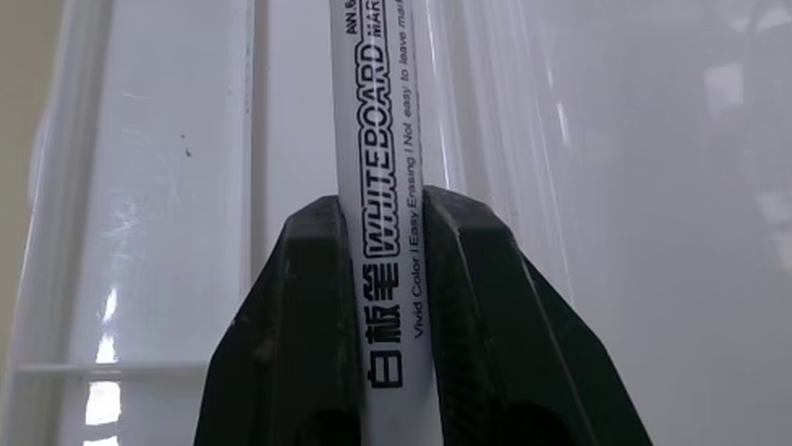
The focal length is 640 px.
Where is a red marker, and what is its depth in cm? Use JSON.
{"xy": [371, 62], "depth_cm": 9.4}
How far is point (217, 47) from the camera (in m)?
0.147
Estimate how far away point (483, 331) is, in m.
0.064
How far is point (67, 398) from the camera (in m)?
0.116
